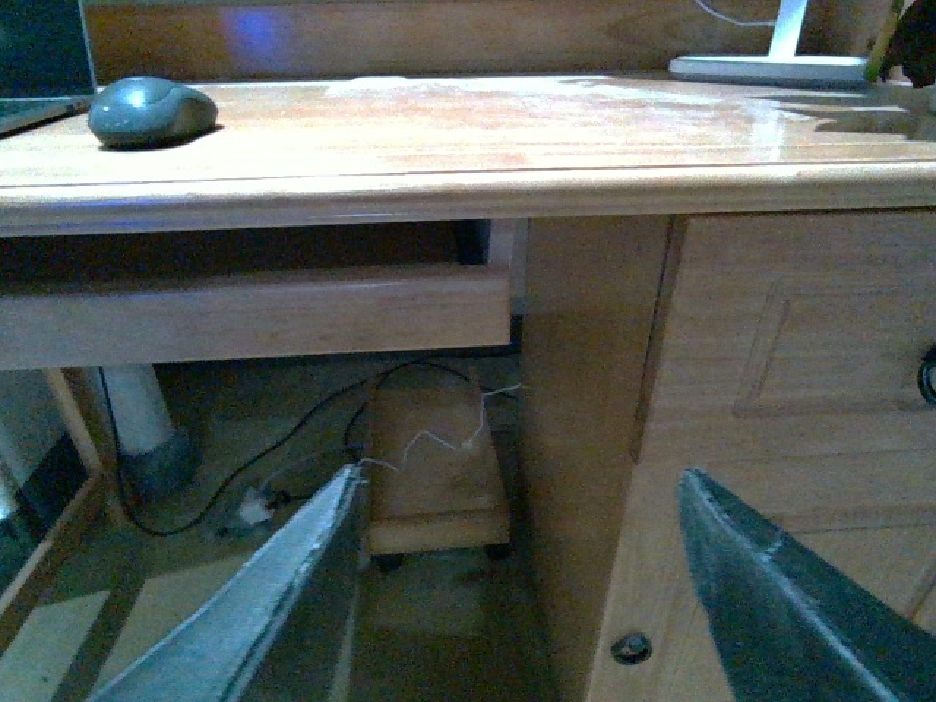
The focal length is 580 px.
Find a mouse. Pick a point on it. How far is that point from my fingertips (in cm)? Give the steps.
Where the fingertips would meet: pixel (514, 488), depth ≈ 10.0 cm
Mouse: pixel (141, 110), depth ≈ 36.3 cm
Forward = object depth - fingertip depth = 36.3 - 10.0 = 26.3 cm
Right of the fingertips ≈ -21.4 cm
Down from the fingertips ≈ -17.9 cm
Total distance = sqrt(forward^2 + right^2 + down^2) = sqrt(26.3^2 + (-21.4)^2 + (-17.9)^2) = 38.3 cm
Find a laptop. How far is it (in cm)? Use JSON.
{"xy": [66, 76], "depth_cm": 52.9}
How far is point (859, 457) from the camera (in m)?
0.435
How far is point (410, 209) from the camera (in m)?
0.308
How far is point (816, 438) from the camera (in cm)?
42.3
